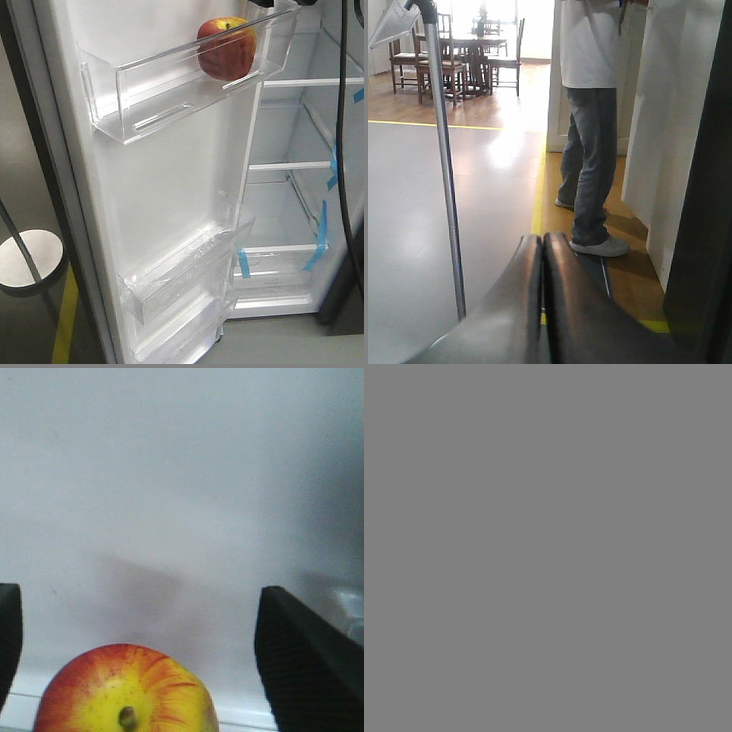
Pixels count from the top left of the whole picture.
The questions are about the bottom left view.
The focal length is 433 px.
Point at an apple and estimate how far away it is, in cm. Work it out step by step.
Pixel: (125, 697)
Opposite edges: (47, 687), (205, 687)
Apparent size = 205 - 47 = 158 px
Physical size: about 6.4 cm
Distance from the camera = focal length * physical size / apparent size = 433 * 6.4 / 158 = 17.5 cm
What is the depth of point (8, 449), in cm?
18.8
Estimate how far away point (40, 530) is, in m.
0.197
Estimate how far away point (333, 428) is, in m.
0.171
